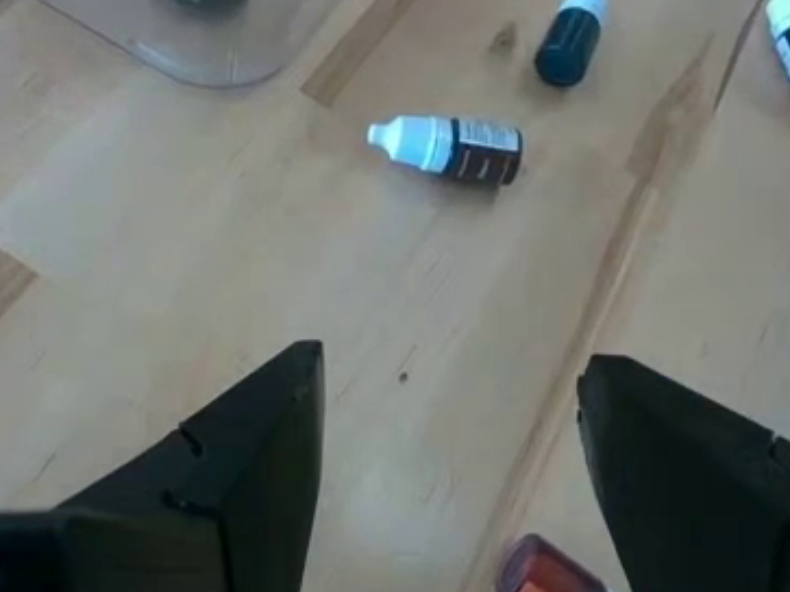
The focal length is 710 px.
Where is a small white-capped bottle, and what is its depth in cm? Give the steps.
Location: (464, 149)
Opposite edges: (368, 136), (521, 157)
Apparent size = √((521 − 368)² + (157 − 136)²) = 154 px
Real size ≈ 4.9 cm
Depth = focal length × real size ÷ apparent size = 710 × 4.9 ÷ 154 = 22.6 cm
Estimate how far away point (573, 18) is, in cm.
25.8
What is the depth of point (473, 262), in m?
0.23
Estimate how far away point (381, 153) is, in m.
0.23
